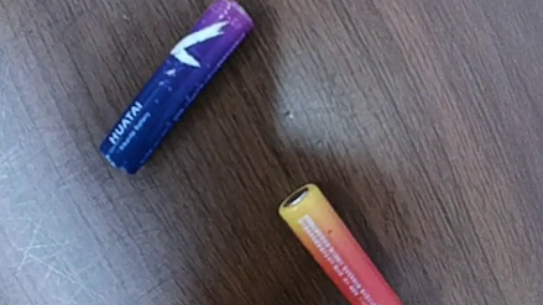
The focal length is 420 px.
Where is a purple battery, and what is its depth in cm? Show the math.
Location: (176, 84)
Edges: (112, 165), (239, 4)
Size in the image = √((239 - 112)² + (165 - 4)²) = 205 px
Real size ≈ 4.3 cm
Distance from the camera = focal length · real size / size in the image = 420 · 4.3 / 205 = 8.8 cm
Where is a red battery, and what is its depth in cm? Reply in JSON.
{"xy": [344, 261], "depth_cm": 9.3}
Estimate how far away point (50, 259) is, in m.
0.10
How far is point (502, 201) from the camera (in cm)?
10.3
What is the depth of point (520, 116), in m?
0.10
